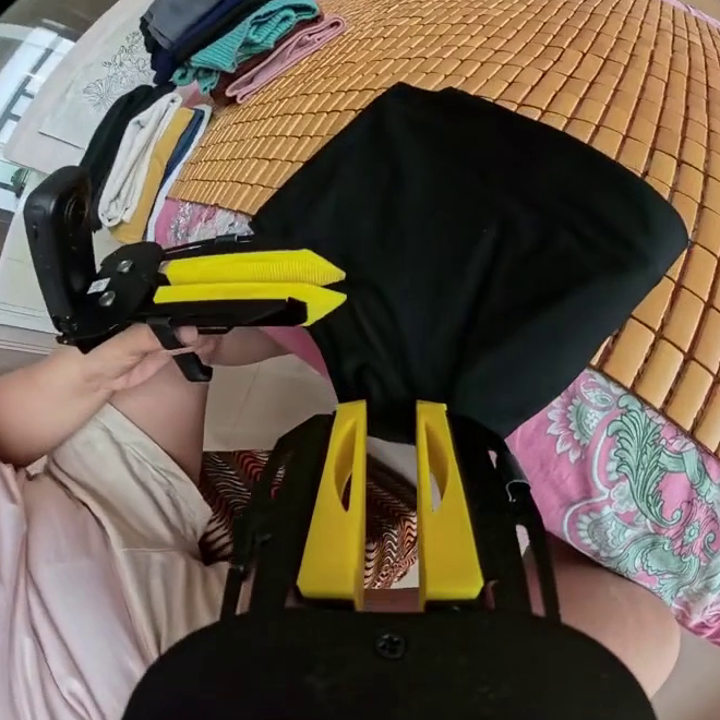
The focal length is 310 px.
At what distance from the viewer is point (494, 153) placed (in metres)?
0.181

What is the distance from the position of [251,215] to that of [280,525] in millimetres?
381

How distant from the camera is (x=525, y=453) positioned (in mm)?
172

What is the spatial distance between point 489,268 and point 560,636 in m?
0.187

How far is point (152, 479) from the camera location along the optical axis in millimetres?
289

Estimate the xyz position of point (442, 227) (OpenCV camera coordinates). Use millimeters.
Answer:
(54, -91, 196)

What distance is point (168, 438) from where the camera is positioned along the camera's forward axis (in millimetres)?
339

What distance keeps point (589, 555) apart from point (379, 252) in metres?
0.269

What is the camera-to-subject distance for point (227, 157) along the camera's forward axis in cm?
43.4

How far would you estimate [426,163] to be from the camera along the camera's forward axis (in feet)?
0.688

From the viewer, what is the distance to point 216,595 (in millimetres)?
238

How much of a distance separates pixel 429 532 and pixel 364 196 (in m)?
0.244

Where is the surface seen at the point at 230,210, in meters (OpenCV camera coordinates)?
(-0.179, -0.209, 0.385)

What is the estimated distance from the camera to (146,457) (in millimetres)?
300

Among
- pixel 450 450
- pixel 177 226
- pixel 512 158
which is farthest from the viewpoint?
pixel 177 226

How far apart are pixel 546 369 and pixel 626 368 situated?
57 millimetres

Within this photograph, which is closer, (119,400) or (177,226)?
(119,400)

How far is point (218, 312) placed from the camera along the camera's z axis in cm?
14.9

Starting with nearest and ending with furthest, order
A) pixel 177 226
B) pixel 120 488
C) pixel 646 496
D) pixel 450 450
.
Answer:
pixel 450 450, pixel 646 496, pixel 120 488, pixel 177 226

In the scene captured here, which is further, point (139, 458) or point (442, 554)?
point (139, 458)

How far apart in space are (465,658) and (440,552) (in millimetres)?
26

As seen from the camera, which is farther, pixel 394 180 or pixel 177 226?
pixel 177 226

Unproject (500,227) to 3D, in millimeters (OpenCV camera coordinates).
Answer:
(87, -87, 176)
